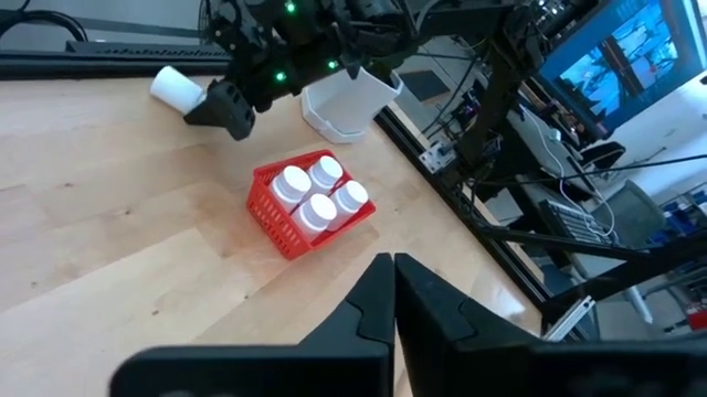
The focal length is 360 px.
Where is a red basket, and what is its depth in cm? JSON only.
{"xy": [268, 213], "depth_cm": 40.7}
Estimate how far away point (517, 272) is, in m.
0.80
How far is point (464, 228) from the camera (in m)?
0.79
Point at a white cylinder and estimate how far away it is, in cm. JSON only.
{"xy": [180, 93], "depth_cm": 44.7}
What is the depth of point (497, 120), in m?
0.65
